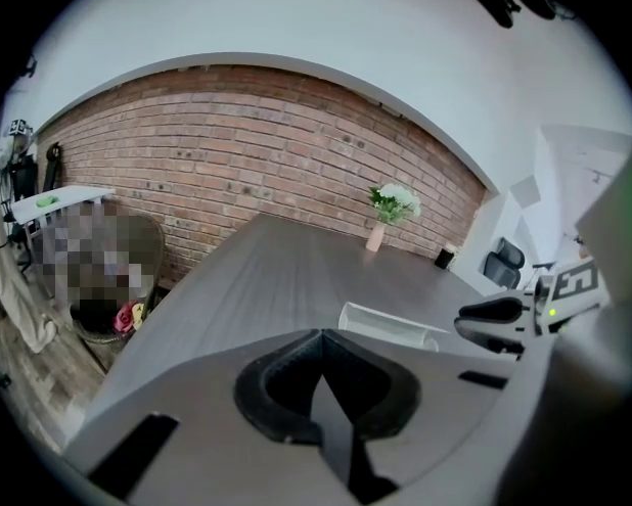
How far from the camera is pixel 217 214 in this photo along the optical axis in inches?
26.60

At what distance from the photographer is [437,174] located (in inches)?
27.00

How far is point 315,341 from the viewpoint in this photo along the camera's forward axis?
0.095 m

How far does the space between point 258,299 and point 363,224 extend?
679mm

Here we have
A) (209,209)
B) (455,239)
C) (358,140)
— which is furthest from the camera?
(455,239)

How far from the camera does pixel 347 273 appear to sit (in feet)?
1.281

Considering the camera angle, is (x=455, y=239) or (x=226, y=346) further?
(x=455, y=239)

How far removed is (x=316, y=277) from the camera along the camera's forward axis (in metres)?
0.333

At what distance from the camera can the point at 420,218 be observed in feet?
2.594

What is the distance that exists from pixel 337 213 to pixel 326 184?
148mm

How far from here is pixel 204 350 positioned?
0.428 feet

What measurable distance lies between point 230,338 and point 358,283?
0.946 ft

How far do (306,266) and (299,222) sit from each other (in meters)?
0.403

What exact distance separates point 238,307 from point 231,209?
0.628m

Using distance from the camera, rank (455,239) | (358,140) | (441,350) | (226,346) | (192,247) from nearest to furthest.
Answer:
(226,346) < (441,350) < (358,140) < (192,247) < (455,239)

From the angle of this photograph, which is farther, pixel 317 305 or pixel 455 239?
pixel 455 239

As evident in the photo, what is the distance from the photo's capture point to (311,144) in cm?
59.7

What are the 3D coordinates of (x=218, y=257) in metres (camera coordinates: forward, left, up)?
(0.292, 0.203, -0.009)

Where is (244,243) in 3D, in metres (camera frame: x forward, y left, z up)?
(0.379, 0.184, 0.023)

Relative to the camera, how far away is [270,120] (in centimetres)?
53.2

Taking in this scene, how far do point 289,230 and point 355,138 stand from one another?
52.0cm

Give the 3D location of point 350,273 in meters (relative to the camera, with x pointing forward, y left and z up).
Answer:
(0.396, -0.089, -0.054)

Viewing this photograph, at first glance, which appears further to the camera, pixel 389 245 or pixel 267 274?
pixel 389 245
